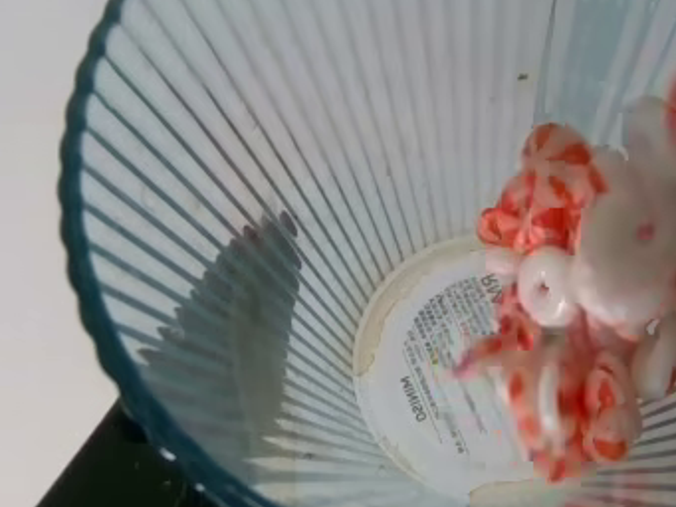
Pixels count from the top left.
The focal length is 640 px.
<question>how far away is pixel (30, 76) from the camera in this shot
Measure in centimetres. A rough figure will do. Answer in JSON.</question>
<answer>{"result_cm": 33}</answer>
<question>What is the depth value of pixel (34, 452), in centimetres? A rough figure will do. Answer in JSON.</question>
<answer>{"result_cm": 39}</answer>
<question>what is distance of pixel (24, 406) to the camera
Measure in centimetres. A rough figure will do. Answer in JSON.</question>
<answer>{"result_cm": 38}</answer>
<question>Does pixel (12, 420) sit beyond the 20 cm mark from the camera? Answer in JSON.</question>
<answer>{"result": true}</answer>
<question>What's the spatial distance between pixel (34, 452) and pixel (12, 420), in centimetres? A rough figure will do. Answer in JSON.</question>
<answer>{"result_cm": 2}</answer>
